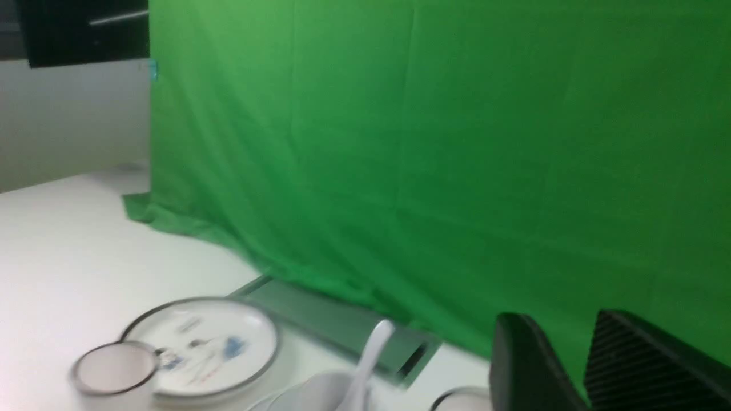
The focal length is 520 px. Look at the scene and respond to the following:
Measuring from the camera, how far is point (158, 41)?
2.969 feet

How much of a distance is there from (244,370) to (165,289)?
8.88 inches

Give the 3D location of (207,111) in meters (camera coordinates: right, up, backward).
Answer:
(-0.285, 0.176, -0.879)

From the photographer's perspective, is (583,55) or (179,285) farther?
(179,285)

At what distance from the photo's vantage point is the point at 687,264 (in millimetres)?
556

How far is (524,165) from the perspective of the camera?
2.036ft

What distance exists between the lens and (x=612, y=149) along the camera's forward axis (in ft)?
1.863

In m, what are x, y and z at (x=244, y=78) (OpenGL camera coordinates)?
(-0.209, 0.217, -0.824)

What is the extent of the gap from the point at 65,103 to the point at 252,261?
0.767 m

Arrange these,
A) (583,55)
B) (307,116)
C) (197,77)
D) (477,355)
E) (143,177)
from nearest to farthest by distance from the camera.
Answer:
(583,55) < (477,355) < (307,116) < (197,77) < (143,177)

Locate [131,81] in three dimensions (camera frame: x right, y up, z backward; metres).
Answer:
(-0.584, 0.318, -1.245)

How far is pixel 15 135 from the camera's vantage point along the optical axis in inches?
50.53

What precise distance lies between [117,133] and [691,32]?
4.048ft

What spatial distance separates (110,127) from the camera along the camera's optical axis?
1.287 metres

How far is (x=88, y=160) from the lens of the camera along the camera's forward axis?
131.8 cm

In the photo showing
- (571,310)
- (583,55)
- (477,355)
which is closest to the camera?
(583,55)

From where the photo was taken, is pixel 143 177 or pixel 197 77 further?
pixel 143 177

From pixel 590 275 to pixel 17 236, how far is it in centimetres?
87.5

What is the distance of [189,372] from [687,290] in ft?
1.839

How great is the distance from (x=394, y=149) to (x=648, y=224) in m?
0.322

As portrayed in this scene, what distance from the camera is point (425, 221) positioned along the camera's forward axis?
70.7cm

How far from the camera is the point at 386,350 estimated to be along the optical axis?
27.22 inches

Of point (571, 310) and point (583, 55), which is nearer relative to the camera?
point (583, 55)
